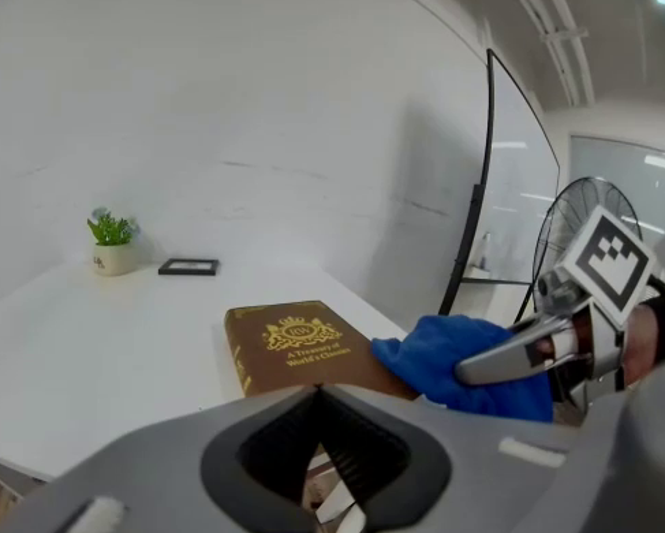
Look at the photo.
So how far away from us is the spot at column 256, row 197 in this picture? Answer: 581 millimetres.
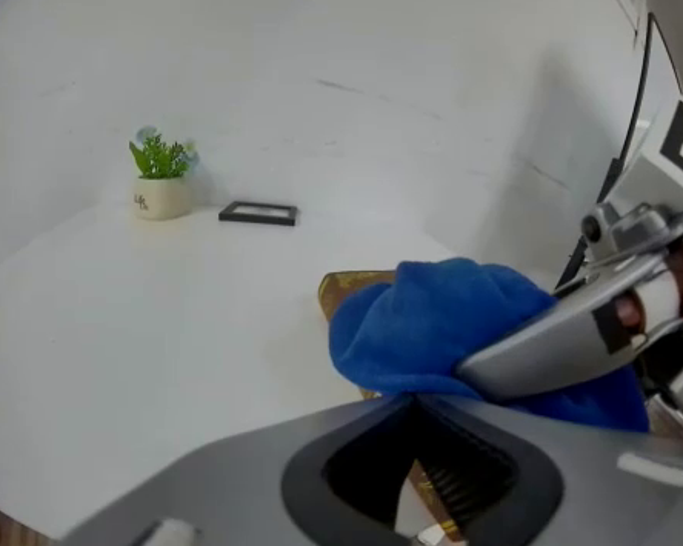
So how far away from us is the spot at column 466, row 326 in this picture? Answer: 95 millimetres.
